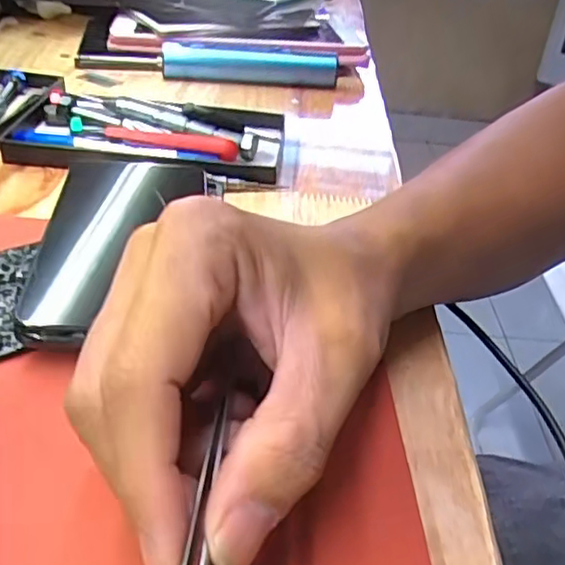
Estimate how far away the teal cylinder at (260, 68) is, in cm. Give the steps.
Opposite edges: (162, 60), (338, 73)
Real size ~ 15.6 cm
Size in pixels = sqrt((338 - 162)**2 + (73 - 60)**2) = 176 px
Focal length ~ 650 px
Distance = focal length * real size / size in pixels = 650 * 15.6 / 176 = 57.6 cm
